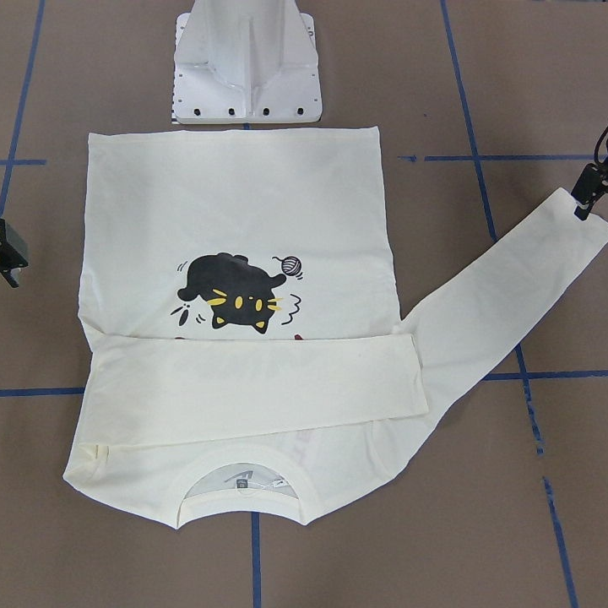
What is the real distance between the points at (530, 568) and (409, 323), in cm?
35.9
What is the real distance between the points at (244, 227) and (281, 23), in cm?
35.1
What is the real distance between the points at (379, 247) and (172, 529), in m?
0.52
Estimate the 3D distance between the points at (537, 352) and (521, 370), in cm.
4.2
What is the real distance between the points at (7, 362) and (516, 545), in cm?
74.1
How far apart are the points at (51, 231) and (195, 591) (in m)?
0.58
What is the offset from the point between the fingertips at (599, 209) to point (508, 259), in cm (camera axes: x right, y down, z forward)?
-15.6, 8.3, -1.8
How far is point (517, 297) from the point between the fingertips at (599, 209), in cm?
21.3
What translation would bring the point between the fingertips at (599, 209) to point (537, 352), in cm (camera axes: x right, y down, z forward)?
-13.3, 22.8, -7.4
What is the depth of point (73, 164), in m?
0.98
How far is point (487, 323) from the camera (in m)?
0.89
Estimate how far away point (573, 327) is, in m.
0.90
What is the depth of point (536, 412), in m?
0.84
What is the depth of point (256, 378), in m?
0.83
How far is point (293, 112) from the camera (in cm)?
103.8
